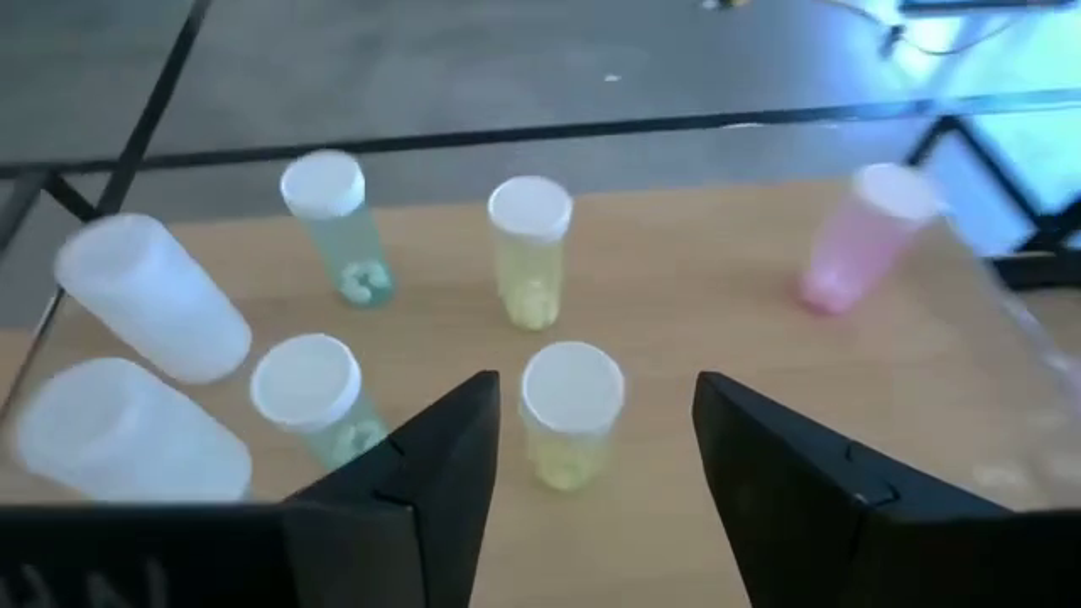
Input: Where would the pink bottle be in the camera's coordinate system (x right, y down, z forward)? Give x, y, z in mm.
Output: (116, -35, 182)
